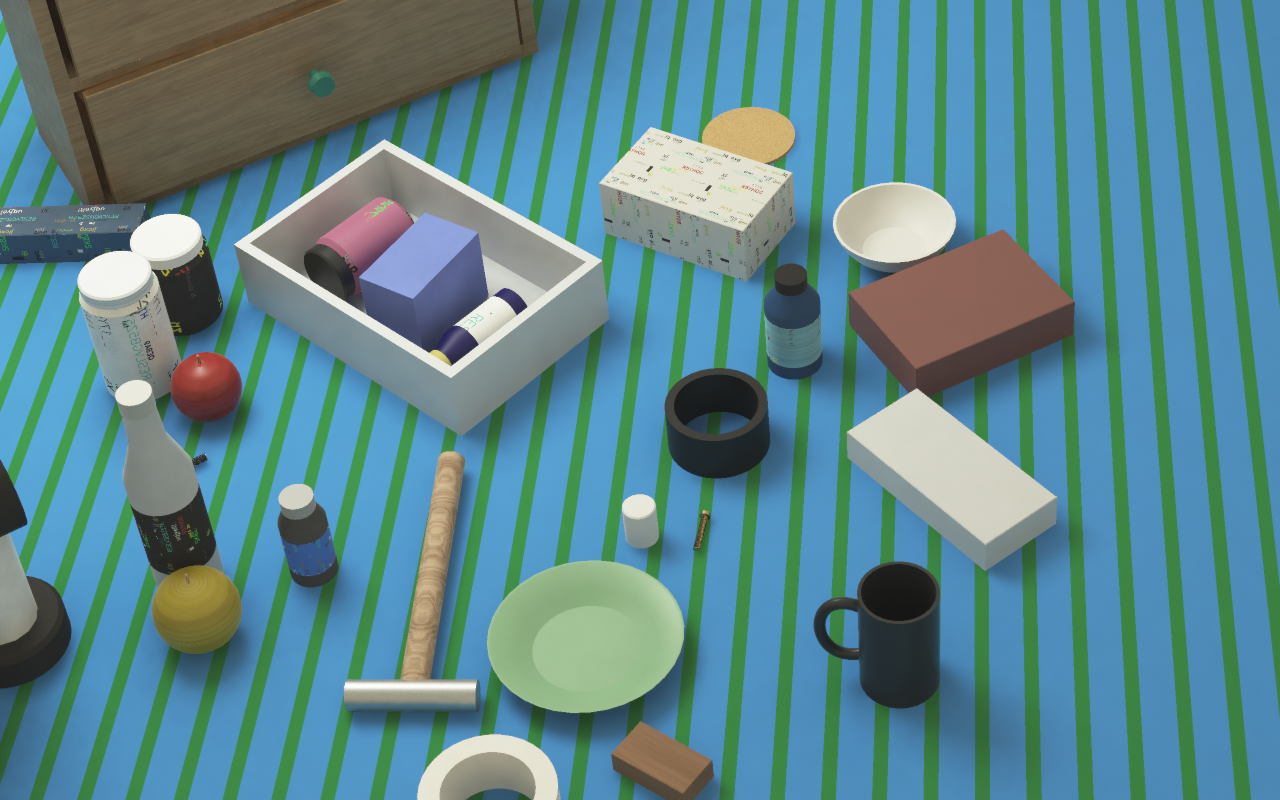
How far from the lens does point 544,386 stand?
2.373 m

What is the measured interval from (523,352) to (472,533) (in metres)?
0.196

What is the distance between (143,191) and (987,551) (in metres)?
0.973

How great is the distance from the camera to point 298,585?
7.280ft

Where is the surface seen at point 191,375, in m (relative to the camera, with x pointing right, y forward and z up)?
(-0.413, 2.336, 0.023)

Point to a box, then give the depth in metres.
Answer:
(961, 314), 2.334 metres

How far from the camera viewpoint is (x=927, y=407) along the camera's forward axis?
7.429 feet

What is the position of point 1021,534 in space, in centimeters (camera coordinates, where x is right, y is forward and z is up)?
(32.7, 217.1, -11.5)

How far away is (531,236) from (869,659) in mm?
600

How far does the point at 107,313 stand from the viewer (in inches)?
91.19

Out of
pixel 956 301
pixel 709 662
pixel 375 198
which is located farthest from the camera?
pixel 375 198

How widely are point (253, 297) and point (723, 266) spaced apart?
1.509 ft

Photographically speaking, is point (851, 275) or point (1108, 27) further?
point (1108, 27)

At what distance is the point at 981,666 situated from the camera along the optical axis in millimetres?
2094

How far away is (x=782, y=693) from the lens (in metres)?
2.091

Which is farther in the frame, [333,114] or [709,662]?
[333,114]

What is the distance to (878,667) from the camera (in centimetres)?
204.2

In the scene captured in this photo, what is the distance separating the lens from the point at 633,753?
203.1 cm
